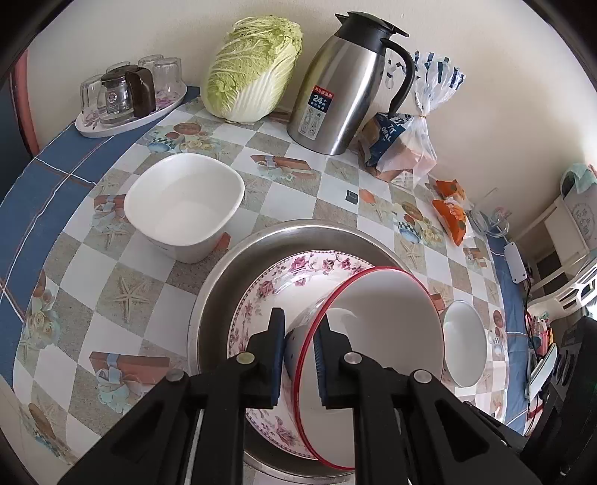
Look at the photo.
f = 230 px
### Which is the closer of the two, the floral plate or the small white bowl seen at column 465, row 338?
the floral plate

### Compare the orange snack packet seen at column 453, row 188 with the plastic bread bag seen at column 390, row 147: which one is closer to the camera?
the plastic bread bag

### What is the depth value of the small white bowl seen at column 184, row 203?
24.8 cm

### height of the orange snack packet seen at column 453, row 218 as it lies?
4.4 cm

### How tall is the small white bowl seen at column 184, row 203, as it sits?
6.2 cm

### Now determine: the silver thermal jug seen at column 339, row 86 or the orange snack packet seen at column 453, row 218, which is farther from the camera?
the orange snack packet

